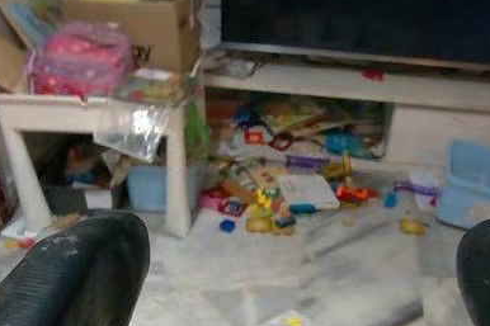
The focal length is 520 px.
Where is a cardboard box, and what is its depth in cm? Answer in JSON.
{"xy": [166, 36], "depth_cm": 130.4}
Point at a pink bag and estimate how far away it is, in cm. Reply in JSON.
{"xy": [83, 61], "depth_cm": 120.8}
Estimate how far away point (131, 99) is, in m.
1.22
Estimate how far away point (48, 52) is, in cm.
120.2
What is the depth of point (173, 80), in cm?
129.7
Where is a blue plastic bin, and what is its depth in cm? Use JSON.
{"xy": [147, 178], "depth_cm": 143.5}
